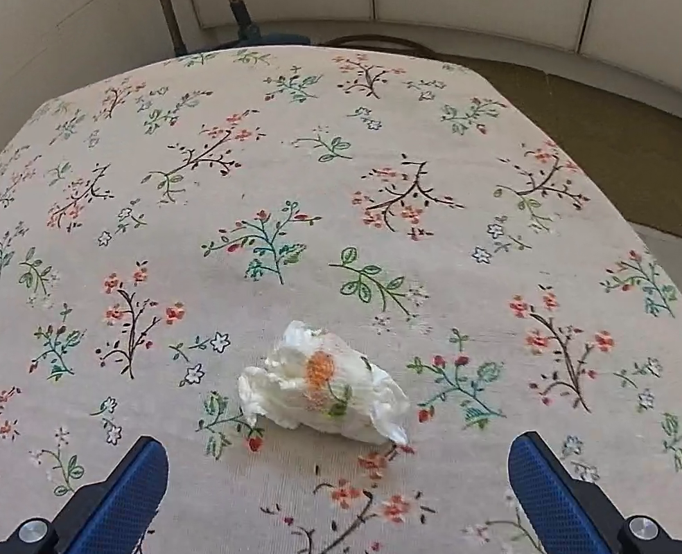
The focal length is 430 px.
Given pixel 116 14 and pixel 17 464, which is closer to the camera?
pixel 17 464

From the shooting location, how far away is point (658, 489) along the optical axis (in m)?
0.12

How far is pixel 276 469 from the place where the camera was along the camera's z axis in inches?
5.81

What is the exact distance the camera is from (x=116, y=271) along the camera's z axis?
8.03 inches

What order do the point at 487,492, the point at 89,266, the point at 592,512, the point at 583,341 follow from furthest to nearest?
the point at 89,266, the point at 583,341, the point at 487,492, the point at 592,512

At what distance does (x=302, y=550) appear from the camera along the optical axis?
129 millimetres

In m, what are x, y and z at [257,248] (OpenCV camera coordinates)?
(-0.040, -0.014, 0.201)

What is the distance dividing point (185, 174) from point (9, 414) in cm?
16.8

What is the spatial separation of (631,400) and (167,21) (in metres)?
0.83

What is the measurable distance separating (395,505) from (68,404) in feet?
0.51

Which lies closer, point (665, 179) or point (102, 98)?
point (102, 98)

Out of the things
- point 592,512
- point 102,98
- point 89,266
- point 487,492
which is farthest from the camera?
point 102,98

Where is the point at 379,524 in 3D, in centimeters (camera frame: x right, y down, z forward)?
(1.4, 8.7, 13.3)

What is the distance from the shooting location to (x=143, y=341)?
184mm

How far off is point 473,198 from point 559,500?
0.550 feet

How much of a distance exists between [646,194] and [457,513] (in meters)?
0.66

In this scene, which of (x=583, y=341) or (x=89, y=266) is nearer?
(x=583, y=341)

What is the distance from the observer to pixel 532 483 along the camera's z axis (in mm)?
88

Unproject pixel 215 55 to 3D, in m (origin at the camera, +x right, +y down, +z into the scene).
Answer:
(-0.100, -0.181, 0.302)

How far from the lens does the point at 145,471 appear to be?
89 millimetres

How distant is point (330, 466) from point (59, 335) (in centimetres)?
15.7

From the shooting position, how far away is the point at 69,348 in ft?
0.61

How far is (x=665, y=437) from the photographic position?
0.447ft
